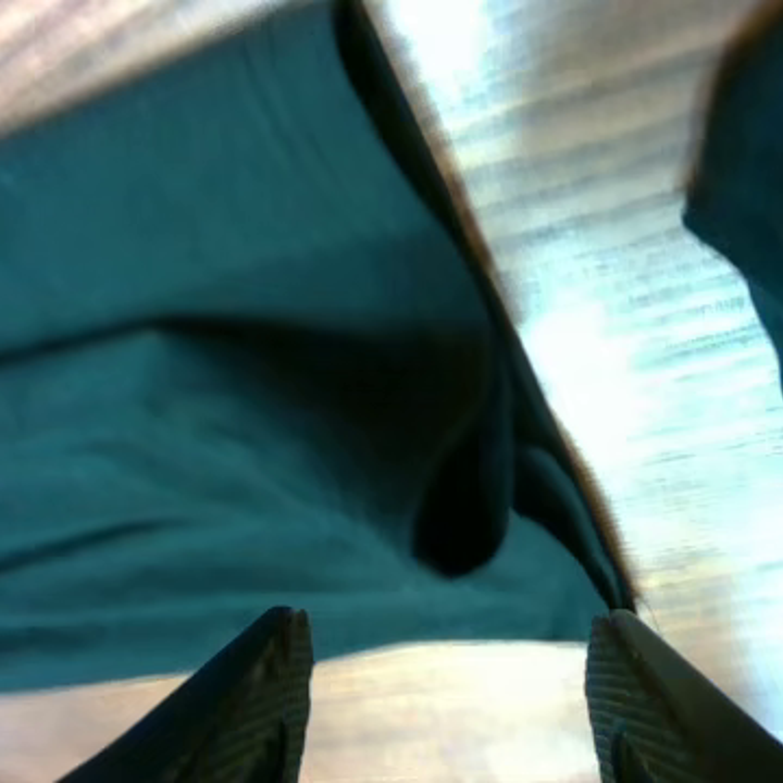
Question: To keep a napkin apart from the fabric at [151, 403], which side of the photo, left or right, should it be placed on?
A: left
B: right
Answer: B: right

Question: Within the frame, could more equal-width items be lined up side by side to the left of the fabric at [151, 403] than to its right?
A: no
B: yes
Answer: A: no

